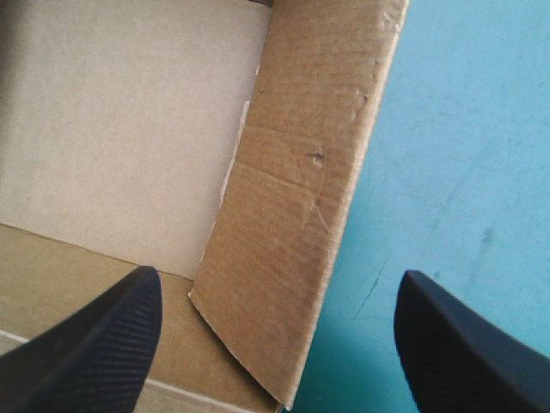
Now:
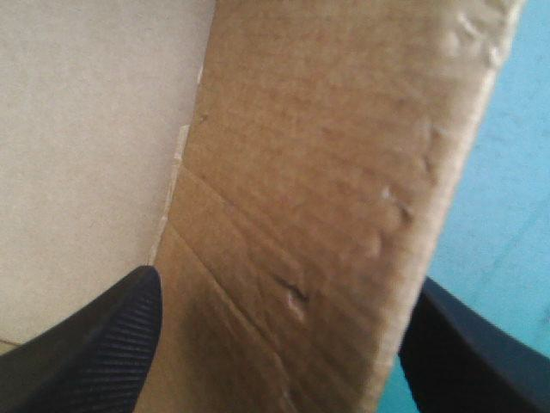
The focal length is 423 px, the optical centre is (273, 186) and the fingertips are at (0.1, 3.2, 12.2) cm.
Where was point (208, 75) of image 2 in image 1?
[263, 68]
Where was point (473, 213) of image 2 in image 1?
[432, 165]
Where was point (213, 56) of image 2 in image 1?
[267, 56]
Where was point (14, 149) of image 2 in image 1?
[129, 124]
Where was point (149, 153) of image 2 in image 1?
[218, 126]
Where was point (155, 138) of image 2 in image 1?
[222, 116]
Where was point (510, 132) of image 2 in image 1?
[452, 110]
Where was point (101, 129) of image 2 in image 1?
[187, 111]
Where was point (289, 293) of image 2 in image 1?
[314, 157]
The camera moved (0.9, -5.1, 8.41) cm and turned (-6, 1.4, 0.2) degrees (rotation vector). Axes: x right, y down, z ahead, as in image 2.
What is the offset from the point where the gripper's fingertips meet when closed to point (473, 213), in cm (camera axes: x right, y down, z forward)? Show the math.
Match in image 1: (432, 165)
Lens distortion: small
Without the rotation = (432, 165) rotated by (6, -1.4, -0.2) degrees = (422, 120)
Parallax in y = 120 − 213 = -93 px
Pixels from centre = 120 − 186 = -66 px
Depth = (focal length × move down − pixels from centre × move ahead) / parallax = (423 × (-5.1) − (-66) × 8.41) / (-93) = (-2157.3 − (-555.06)) / (-93) = -1602.24 / (-93) = 17.2 cm
Right of the camera = (x − centre x) × depth / focal length = (473 − 273) × 17.2 / 423 = 8.1 cm
Down from the camera = (y − centre y) × depth / focal length = (213 − 186) × 17.2 / 423 = 1.1 cm
From the fingertips = (right, down, depth) − fingertips = (8.1, 1.1, 17.2) − (0.1, 3.2, 12.2) = (8.0, -2.1, 5.0) cm
Between the fingers? no
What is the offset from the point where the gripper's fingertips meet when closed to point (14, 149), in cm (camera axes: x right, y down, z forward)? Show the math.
Match in image 1: (129, 124)
Lens distortion: small
Without the rotation = (129, 124) rotated by (6, -1.4, -0.2) degrees = (114, 78)
Parallax in x = 114 − 14 = 100 px
Pixels from centre = 114 − 273 = -159 px
Depth = (focal length × move right − pixels from centre × move ahead) / parallax = (423 × 0.9 − (-159) × 8.41) / 100 = (380.7 − (-1337.19)) / 100 = 1717.89 / 100 = 17.2 cm
Right of the camera = (x − centre x) × depth / focal length = (14 − 273) × 17.2 / 423 = -10.5 cm
Down from the camera = (y − centre y) × depth / focal length = (149 − 186) × 17.2 / 423 = -1.5 cm
From the fingertips = (right, down, depth) − fingertips = (-10.5, -1.5, 17.2) − (0.1, 3.2, 12.2) = (-10.6, -4.7, 5.0) cm
Between the fingers? no
